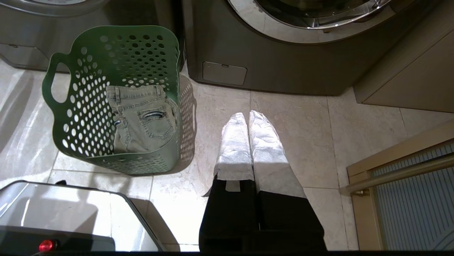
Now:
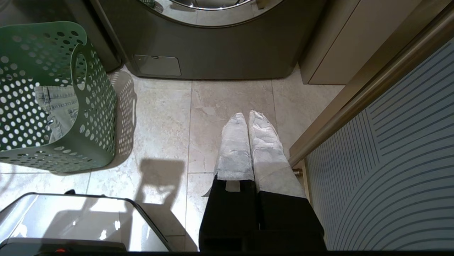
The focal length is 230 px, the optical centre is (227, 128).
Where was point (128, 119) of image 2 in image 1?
[188, 124]
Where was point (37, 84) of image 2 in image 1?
[108, 83]
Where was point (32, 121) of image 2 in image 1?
[103, 120]
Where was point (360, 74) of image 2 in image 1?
out of view
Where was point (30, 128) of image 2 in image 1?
[102, 127]
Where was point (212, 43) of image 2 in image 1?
[287, 58]
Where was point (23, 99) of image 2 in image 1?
[98, 98]
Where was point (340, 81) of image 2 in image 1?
[397, 104]
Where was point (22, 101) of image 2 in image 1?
[97, 100]
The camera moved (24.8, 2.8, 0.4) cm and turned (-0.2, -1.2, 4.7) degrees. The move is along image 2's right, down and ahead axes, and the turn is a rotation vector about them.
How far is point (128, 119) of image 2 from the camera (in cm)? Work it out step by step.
In image 1: (188, 124)
Lens distortion: small
With the camera's turn undone = (188, 124) rotated by (0.2, 1.2, -4.7) degrees = (193, 126)
Disparity in x = 193 - 128 = 65 px
Pixels from centre = 193 - 227 = -34 px
Depth = (focal length * move right - pixels from centre * move ahead) / disparity = (230 * 24.8 - (-34) * 0.4) / 65 = (5704 - (-13.6)) / 65 = 5717.6 / 65 = 88.0 cm
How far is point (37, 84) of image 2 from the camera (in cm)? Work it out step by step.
In image 1: (108, 83)
Lens distortion: small
With the camera's turn undone = (108, 83) rotated by (0.2, 1.2, -4.7) degrees = (111, 92)
Disparity in x = 111 - 37 = 74 px
Pixels from centre = 111 - 227 = -116 px
Depth = (focal length * move right - pixels from centre * move ahead) / disparity = (230 * 24.8 - (-116) * 0.4) / 74 = (5704 - (-46.4)) / 74 = 5750.4 / 74 = 77.7 cm
